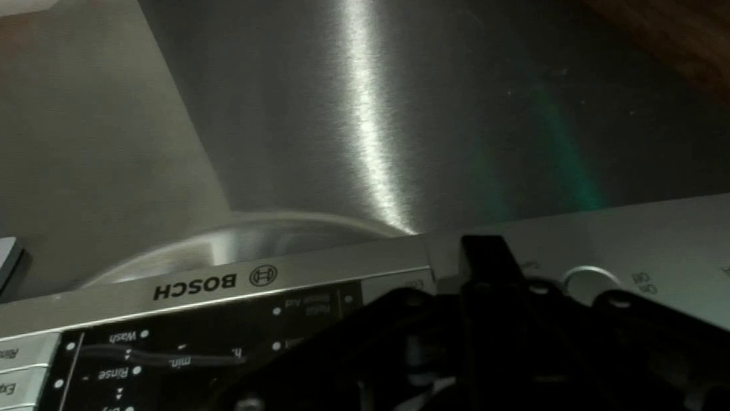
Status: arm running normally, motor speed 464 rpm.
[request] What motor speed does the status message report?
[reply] The reported motor speed is 464 rpm.
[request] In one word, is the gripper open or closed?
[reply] Closed
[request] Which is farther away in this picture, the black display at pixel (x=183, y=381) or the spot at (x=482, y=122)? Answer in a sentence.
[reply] The spot at (x=482, y=122), it's more distant.
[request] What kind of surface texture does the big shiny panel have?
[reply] Fine brushed-metal grain
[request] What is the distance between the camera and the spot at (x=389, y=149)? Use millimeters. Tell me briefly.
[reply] Approximately 299 millimetres.
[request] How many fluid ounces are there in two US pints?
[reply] There are 32 US fluid ounces in two US pints.
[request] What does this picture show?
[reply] It shows an upside-down view of a silver Bosch appliance with a black display panel and wash and rinse labels, with a dark gripper in front of it.
